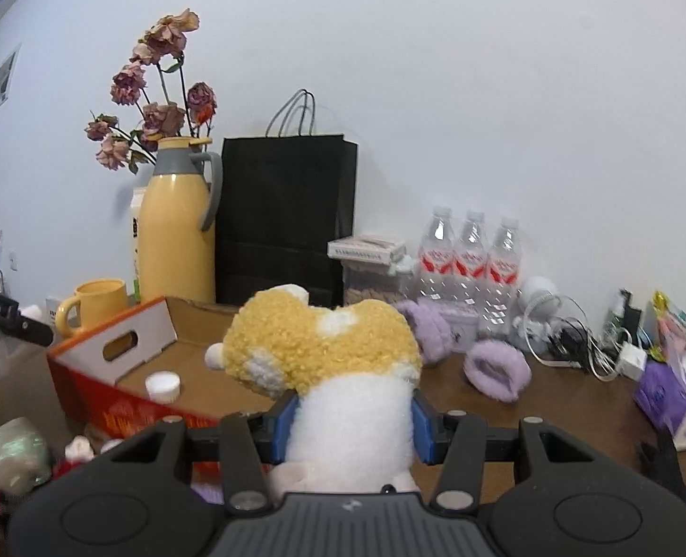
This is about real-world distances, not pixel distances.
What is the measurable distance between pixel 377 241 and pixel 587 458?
0.54 meters

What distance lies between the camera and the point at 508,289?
1.893 feet

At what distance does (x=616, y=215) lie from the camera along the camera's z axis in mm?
533

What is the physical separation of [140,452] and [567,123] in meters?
0.75

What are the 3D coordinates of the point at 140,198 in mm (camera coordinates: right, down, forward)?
(-405, -168, 609)

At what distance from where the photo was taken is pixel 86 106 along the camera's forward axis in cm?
81.5

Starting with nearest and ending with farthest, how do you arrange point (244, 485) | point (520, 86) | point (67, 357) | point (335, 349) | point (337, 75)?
1. point (244, 485)
2. point (335, 349)
3. point (67, 357)
4. point (520, 86)
5. point (337, 75)

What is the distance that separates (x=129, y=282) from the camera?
2.864ft

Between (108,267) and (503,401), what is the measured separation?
1.05 meters

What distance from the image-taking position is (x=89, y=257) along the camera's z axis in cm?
91.2

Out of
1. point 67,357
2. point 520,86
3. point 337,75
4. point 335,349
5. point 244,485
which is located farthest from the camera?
point 337,75

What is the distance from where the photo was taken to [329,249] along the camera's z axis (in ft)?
1.77

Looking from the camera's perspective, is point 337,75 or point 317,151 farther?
point 337,75

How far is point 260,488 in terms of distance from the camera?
57 mm

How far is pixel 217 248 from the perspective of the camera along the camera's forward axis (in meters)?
0.65

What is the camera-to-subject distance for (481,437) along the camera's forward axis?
0.257ft

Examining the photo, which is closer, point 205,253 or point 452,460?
point 452,460

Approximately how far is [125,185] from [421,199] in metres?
0.78

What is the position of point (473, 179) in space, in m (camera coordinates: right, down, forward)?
(0.240, -0.189, 0.605)

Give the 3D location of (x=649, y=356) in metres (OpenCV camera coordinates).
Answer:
(0.584, 0.130, 0.467)

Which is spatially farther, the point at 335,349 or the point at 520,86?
the point at 520,86

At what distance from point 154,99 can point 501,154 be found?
0.83 meters

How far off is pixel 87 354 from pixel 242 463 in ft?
1.19
